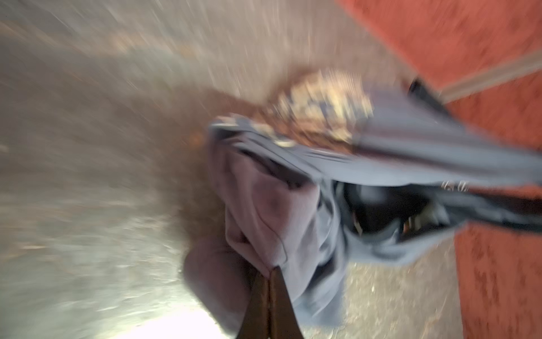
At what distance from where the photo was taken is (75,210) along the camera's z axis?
0.527ft

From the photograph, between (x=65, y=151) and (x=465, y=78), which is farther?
(x=465, y=78)

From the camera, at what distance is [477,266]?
0.53 metres

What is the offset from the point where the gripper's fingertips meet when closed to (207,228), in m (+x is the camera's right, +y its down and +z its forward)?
(-0.067, 0.011, 0.117)

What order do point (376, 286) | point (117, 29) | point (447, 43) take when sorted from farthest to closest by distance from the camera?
point (447, 43) > point (376, 286) > point (117, 29)

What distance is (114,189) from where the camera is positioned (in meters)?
0.17

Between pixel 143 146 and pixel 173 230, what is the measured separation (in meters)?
0.09

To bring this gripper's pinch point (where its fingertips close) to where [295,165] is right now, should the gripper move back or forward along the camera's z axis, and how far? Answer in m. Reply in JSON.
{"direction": "forward", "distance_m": 0.092}

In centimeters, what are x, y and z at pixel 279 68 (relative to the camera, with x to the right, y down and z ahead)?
(1.6, -14.4, 29.5)

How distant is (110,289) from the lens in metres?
0.17

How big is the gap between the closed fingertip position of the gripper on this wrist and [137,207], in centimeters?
15.4

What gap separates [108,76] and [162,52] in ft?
0.19

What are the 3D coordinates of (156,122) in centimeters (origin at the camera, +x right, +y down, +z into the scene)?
(-11.9, -4.5, 20.0)

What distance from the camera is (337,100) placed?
259 millimetres

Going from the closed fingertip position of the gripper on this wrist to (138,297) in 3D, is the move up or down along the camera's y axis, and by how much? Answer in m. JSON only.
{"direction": "down", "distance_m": 0.060}

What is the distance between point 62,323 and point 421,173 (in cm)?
34.2

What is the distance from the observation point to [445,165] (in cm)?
20.8

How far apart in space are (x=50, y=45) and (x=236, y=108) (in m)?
0.17

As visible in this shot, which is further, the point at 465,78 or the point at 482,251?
the point at 465,78

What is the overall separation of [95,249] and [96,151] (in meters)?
0.08

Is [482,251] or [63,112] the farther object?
[482,251]

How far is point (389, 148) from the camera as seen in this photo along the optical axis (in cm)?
21.9

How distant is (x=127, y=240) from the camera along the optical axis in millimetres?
175

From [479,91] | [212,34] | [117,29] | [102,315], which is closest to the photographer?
[102,315]

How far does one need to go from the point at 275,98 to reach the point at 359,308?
0.34 metres

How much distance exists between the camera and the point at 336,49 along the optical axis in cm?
37.7

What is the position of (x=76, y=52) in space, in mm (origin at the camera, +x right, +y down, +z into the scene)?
(-177, -100, 175)
